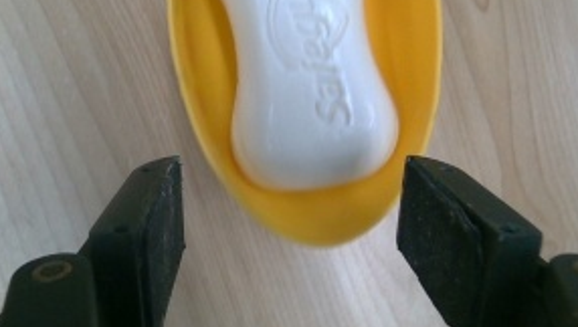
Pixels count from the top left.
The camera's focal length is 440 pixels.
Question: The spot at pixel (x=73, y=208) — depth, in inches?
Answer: The spot at pixel (x=73, y=208) sits about 6.8 in away.

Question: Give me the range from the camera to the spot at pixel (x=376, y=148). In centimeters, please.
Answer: The spot at pixel (x=376, y=148) sits about 14.1 cm away.

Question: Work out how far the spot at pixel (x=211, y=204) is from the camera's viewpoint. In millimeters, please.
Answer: Roughly 180 mm from the viewpoint.

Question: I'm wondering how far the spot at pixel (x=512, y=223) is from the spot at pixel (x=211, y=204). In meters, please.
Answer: ~0.126 m

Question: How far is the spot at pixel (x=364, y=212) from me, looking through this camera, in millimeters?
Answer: Looks like 138 mm.

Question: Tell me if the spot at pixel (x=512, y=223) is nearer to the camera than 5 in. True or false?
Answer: true

